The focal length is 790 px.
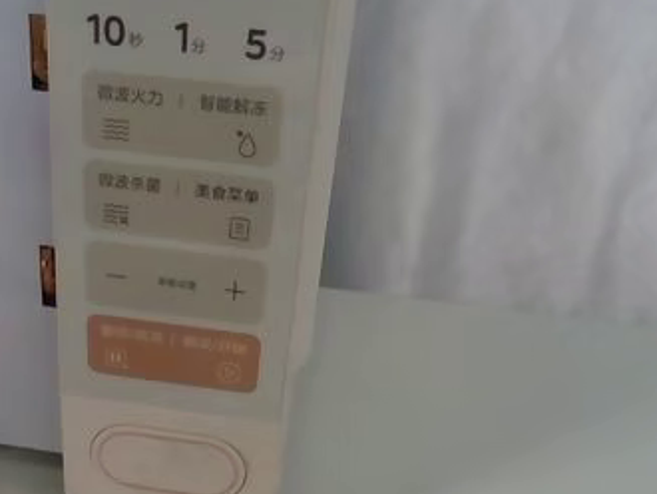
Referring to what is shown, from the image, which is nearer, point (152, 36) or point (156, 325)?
point (152, 36)

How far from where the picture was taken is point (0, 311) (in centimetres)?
25.3

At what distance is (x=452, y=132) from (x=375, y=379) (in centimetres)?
21.1

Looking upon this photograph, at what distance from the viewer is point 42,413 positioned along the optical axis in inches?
10.96

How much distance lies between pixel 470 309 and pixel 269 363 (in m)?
0.280

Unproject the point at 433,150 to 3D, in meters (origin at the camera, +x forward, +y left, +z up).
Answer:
(0.563, -0.070, 0.065)

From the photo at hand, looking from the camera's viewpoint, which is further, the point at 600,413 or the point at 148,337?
the point at 600,413

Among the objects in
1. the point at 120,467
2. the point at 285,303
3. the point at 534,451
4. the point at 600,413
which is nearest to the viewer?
the point at 285,303

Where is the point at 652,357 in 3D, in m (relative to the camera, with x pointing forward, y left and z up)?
(0.484, -0.191, -0.067)

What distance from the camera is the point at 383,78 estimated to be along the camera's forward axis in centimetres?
54.8

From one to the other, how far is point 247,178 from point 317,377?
0.663 ft

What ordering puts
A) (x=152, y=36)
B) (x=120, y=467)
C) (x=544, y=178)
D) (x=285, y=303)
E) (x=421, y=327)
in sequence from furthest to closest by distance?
(x=544, y=178)
(x=421, y=327)
(x=120, y=467)
(x=285, y=303)
(x=152, y=36)

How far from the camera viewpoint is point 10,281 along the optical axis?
0.249 metres

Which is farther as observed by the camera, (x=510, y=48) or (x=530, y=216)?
(x=530, y=216)

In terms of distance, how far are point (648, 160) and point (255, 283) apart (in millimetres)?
400

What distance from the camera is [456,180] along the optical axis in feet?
1.870

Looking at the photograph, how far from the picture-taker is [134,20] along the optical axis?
8.53 inches

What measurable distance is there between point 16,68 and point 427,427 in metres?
0.256

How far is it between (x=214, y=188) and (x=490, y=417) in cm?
23.0

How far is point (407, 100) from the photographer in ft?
1.811

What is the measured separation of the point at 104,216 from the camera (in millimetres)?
238

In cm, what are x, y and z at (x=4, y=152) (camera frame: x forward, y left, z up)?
(23.2, 9.8, 2.9)

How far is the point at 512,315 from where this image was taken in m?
0.512
